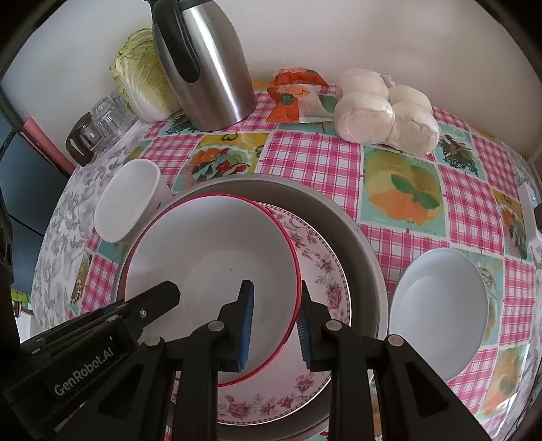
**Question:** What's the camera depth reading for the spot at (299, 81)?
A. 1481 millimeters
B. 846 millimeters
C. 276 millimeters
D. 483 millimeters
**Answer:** C

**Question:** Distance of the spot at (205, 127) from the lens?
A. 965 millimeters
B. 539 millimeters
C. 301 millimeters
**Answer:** C

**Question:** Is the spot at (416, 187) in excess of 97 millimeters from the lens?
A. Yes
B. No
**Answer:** A

